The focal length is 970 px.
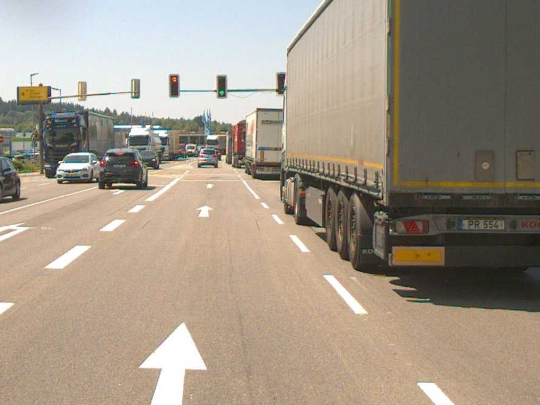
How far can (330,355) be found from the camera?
7683mm

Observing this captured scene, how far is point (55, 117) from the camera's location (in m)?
60.9

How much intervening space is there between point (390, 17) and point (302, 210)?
10.7 metres

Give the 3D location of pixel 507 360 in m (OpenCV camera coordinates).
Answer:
(1.80, 1.14, 7.65)

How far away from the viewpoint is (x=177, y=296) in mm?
10615

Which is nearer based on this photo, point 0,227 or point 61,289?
point 61,289

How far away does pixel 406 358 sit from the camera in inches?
301

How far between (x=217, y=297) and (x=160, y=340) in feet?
7.97

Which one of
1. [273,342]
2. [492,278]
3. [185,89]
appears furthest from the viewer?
[185,89]

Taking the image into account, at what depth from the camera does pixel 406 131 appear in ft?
33.4

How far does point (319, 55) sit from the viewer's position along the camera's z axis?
57.9ft

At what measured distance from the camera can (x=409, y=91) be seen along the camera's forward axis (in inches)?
403

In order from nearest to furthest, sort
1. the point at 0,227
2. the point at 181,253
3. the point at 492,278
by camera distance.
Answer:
the point at 492,278
the point at 181,253
the point at 0,227

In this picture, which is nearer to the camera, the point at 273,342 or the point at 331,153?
the point at 273,342

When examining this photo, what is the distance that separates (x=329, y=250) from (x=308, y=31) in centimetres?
538

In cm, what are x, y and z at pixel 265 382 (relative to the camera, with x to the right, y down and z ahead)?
(-3, 117, 676)

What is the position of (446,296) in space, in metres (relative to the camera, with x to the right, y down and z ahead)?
(1.90, 0.97, 10.80)

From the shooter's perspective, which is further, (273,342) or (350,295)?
(350,295)

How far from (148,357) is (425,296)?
4.24 meters

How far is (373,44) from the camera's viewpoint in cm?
1185

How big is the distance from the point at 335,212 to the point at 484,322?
6.75 m

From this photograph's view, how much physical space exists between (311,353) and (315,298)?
3068 millimetres

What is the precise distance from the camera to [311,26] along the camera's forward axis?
62.3ft
